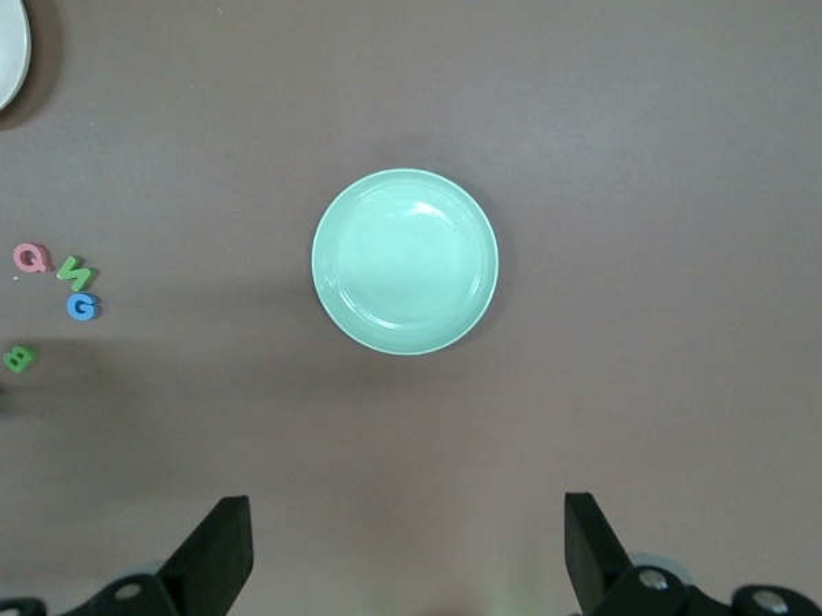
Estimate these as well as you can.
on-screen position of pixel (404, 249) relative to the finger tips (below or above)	above
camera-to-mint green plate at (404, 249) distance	0.58 metres
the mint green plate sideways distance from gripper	left by 0.03 metres
